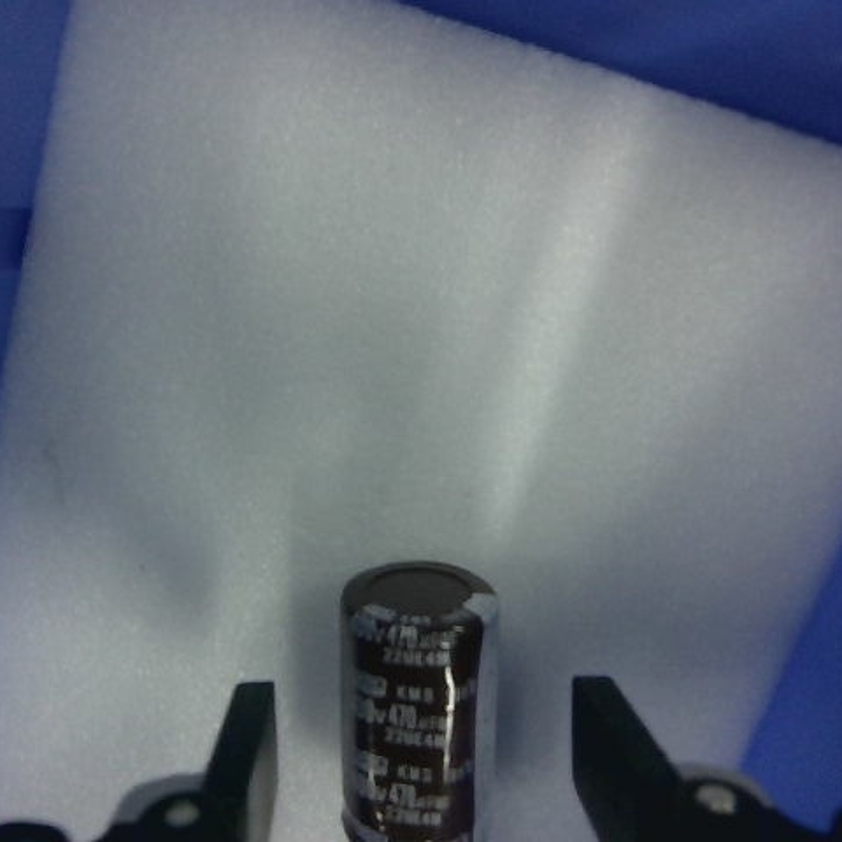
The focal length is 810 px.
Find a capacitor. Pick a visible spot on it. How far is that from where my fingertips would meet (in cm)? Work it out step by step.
Where the fingertips would meet: at (423, 720), depth ≈ 16.0 cm
Capacitor: at (418, 618), depth ≈ 15.9 cm
Forward = object depth - fingertip depth = 15.9 - 16.0 = -0.1 cm
Right of the fingertips ≈ -0.1 cm
Down from the fingertips ≈ -2.0 cm
Straight-line distance = sqrt(forward^2 + right^2 + down^2) = sqrt((-0.1)^2 + (-0.1)^2 + (-2.0)^2) = 2.0 cm
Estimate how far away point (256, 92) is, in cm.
16.8
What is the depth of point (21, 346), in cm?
18.0
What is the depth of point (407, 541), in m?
0.19
